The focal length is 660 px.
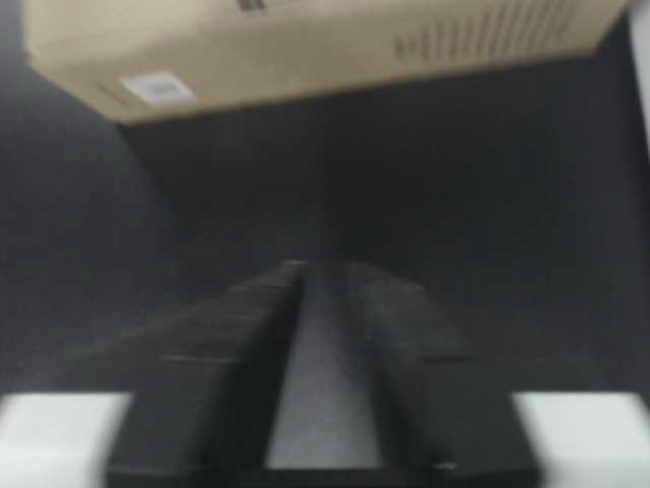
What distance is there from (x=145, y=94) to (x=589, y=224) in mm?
181

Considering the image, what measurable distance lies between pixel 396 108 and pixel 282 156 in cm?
5.1

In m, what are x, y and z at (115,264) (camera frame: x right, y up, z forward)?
(-0.088, -0.005, 0.282)

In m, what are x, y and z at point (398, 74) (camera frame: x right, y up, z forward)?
(0.032, 0.073, 0.268)

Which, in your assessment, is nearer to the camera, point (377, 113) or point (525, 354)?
point (525, 354)

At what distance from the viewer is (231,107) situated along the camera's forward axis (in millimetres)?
281

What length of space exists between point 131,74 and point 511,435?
0.209 meters

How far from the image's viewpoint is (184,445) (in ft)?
0.265

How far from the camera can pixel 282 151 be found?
277 mm

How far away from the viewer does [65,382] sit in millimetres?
82

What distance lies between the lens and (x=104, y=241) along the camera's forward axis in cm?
28.4

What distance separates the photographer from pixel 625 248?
253 mm

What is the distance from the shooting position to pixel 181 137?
0.283 metres

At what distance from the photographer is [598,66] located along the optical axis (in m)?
0.263

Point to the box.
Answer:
(325, 51)

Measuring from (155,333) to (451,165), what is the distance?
0.191 m

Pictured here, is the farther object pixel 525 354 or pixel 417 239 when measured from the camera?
pixel 417 239
